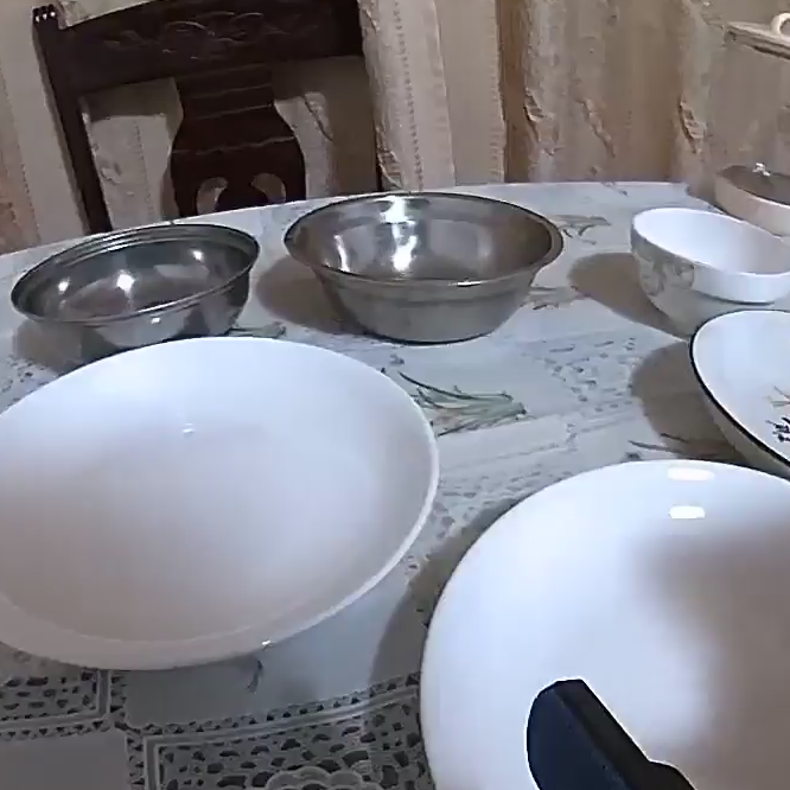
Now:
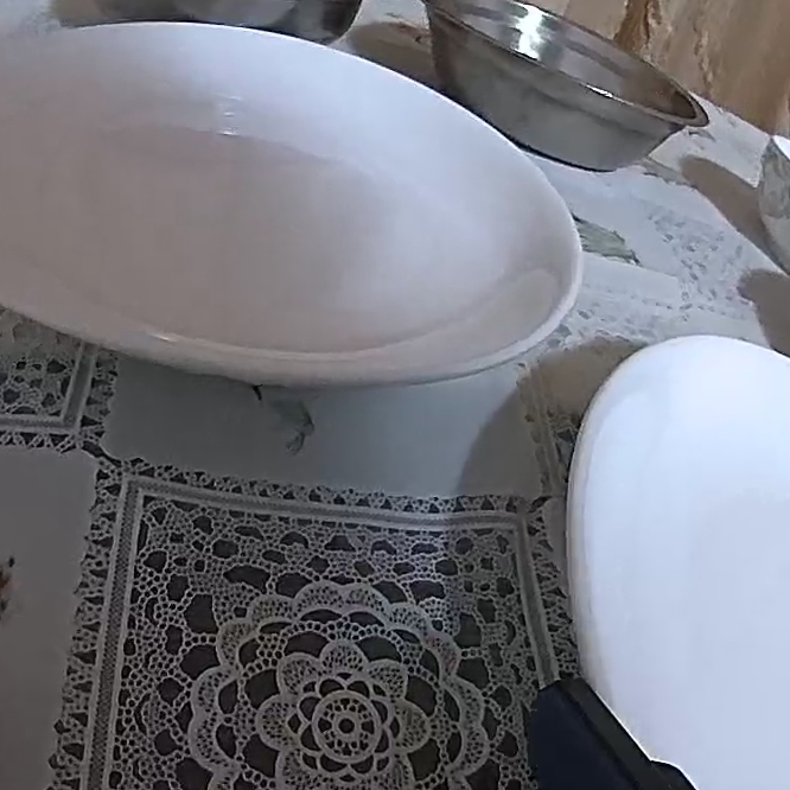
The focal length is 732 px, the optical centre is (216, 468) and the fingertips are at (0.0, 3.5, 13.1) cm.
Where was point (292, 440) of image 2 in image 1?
[249, 683]
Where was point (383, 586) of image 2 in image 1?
[324, 763]
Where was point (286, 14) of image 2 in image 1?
[191, 316]
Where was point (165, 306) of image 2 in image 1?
[144, 622]
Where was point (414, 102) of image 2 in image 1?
[300, 369]
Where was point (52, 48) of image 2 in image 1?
[20, 421]
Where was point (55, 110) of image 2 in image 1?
[38, 471]
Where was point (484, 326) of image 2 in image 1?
[371, 553]
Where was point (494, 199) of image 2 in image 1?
[373, 435]
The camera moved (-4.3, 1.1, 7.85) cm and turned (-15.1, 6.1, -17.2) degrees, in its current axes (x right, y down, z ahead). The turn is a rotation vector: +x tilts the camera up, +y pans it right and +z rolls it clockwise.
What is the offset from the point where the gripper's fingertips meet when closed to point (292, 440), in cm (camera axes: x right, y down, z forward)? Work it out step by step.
In image 1: (249, 683)
Lens distortion: small
Corrected for the turn = (249, 683) rotated by (15.1, -6.1, 17.2) degrees = (137, 476)
Parallax in x = 137 - 292 = -155 px
Pixels from centre = 137 - 216 = -79 px
Depth = (focal length * move right - pixels from centre * move ahead) / parallax = (732 * (-4.3) - (-79) * 7.85) / (-155) = (-3147.6 - (-620.15)) / (-155) = -2527.45 / (-155) = 16.3 cm
Right of the camera = (x - centre x) * depth / focal length = (292 - 216) * 16.3 / 732 = 1.7 cm
Down from the camera = (y - centre y) * depth / focal length = (440 - 468) * 16.3 / 732 = -0.6 cm
From the fingertips = (right, down, depth) - fingertips = (1.7, -0.6, 16.3) - (0.0, 3.5, 13.1) = (1.7, -4.1, 3.2) cm
Would the fingertips close on that exact spot? no
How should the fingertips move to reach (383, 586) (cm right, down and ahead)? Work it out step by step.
In image 1: (324, 763)
Lens distortion: large, but it has little effect on this depth
Corrected for the turn = (324, 763) rotated by (15.1, -6.1, 17.2) degrees = (184, 563)
Parallax in x = 184 - 383 = -199 px
Pixels from centre = 184 - 216 = -32 px
Depth = (focal length * move right - pixels from centre * move ahead) / parallax = (732 * (-4.3) - (-32) * 7.85) / (-199) = (-3147.6 - (-251.2)) / (-199) = -2896.4 / (-199) = 14.6 cm
Right of the camera = (x - centre x) * depth / focal length = (383 - 216) * 14.6 / 732 = 3.3 cm
Down from the camera = (y - centre y) * depth / focal length = (586 - 468) * 14.6 / 732 = 2.4 cm
From the fingertips = (right, down, depth) - fingertips = (3.3, 2.4, 14.6) - (0.0, 3.5, 13.1) = (3.3, -1.1, 1.5) cm
Would the fingertips close on that exact spot? no
